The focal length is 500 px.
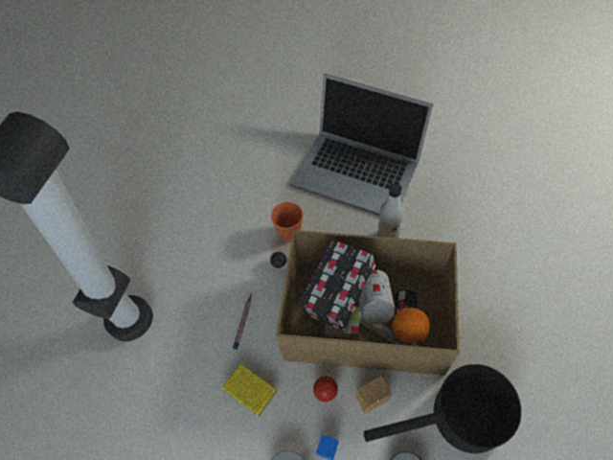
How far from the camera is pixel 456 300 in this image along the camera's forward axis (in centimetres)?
106.4

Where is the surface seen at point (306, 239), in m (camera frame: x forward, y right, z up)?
(1.202, 0.000, -0.022)

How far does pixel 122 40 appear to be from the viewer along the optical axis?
1.843m

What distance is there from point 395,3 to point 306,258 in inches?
45.33

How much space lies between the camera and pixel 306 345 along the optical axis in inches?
42.48

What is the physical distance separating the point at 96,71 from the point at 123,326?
980mm

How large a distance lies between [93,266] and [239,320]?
15.85 inches

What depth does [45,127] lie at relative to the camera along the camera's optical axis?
688mm

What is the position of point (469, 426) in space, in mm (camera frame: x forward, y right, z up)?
(1084, 360, -434)

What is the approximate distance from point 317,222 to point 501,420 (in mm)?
670

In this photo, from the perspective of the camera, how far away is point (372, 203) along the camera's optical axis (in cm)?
139.8

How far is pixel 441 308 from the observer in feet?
4.045

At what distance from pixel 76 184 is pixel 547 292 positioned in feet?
4.399

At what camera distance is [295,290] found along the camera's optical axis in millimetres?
1265

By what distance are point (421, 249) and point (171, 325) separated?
0.638 meters

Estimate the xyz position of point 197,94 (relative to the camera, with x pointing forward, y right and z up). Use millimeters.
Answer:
(1680, -355, 445)

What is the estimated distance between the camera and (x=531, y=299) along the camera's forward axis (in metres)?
1.231

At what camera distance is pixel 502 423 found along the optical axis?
1082 mm
